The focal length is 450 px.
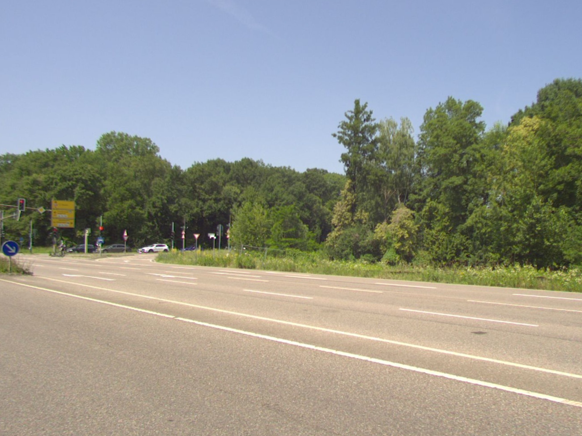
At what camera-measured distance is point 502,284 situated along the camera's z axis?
1874 centimetres

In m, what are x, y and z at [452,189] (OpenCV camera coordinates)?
(18.19, -3.11, 48.82)

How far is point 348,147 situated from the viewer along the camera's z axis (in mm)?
63179

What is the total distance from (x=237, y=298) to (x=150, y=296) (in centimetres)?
230

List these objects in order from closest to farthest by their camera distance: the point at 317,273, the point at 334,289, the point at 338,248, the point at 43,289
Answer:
1. the point at 43,289
2. the point at 334,289
3. the point at 317,273
4. the point at 338,248

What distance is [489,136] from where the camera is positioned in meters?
44.9

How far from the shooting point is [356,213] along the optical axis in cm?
6062

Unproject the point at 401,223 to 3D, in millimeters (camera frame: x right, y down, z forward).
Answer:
(12897, 558, 50957)

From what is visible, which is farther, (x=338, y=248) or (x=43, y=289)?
(x=338, y=248)

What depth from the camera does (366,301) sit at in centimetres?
1222

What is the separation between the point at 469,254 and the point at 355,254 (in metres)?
13.5

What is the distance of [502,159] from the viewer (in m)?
44.1

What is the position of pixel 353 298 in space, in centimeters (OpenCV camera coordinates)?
(185, 230, 1287)

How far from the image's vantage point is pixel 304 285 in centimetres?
1839

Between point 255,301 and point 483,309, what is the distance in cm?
580

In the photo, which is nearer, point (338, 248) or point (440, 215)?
point (440, 215)

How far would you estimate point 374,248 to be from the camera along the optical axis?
54878 millimetres

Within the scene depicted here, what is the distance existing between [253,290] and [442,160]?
126ft

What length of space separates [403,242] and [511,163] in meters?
15.1

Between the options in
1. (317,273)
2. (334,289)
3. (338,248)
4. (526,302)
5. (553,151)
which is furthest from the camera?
(338,248)

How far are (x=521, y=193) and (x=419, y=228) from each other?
15.3 m

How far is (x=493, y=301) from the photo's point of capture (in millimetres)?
12677
